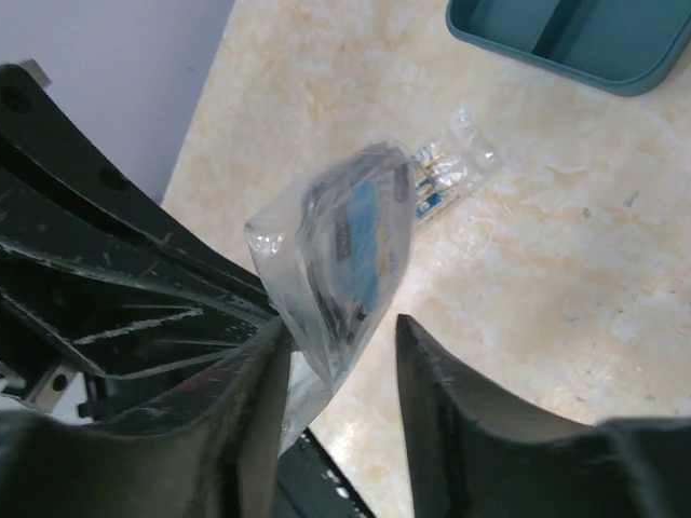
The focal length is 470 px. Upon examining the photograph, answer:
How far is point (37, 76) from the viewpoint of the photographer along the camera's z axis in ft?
0.525

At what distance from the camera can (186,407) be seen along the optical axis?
0.252 ft

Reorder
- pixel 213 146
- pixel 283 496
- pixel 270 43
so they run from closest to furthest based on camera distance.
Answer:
pixel 283 496 < pixel 270 43 < pixel 213 146

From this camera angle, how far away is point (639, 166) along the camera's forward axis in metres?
0.272

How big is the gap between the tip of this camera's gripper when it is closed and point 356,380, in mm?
271

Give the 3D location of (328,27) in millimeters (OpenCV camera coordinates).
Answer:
(-16, -225, 453)

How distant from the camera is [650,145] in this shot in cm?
26.8

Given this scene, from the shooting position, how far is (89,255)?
0.447ft

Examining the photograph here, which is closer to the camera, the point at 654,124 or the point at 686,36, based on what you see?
the point at 686,36

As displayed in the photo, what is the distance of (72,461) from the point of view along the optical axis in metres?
0.037

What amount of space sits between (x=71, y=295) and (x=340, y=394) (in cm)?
29.5

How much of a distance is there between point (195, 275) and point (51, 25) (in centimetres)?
51.9

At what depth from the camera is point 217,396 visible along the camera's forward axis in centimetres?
8.3

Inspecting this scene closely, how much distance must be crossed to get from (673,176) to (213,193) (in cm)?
46.7

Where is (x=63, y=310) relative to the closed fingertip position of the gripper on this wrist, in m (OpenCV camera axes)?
(-0.093, -0.004, 0.007)

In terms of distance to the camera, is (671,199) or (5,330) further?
(671,199)

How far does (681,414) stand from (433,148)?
0.238 m

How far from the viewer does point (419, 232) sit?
37.2 cm

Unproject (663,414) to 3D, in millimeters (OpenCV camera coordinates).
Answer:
(180, 88, 256)

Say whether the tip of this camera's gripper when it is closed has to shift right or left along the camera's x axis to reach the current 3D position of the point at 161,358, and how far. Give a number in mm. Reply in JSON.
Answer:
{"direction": "left", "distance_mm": 65}

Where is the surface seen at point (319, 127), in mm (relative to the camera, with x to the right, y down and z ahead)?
(-26, -127, 455)

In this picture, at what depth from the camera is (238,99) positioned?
21.49 inches

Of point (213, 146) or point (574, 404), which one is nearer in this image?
point (574, 404)

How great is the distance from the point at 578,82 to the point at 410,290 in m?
0.187

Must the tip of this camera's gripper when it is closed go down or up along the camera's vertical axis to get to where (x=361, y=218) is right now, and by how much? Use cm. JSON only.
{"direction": "up", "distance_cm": 3.3}

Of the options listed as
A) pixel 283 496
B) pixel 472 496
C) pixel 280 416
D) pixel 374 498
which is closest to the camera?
pixel 472 496

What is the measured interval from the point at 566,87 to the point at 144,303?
0.287 meters
